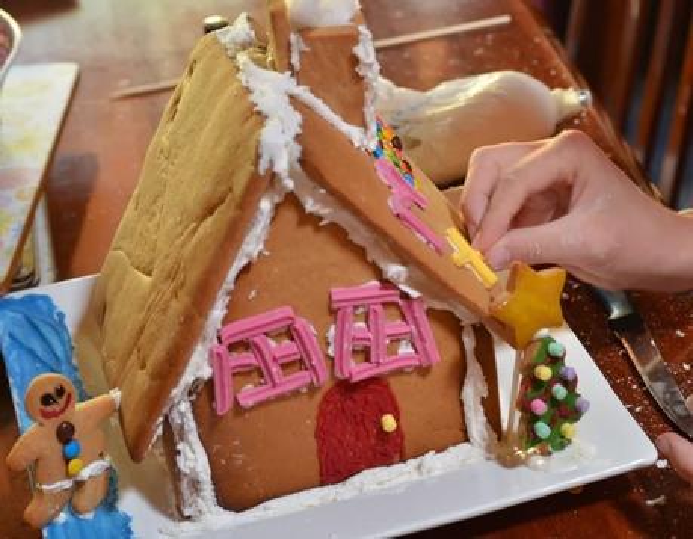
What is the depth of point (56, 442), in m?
0.696
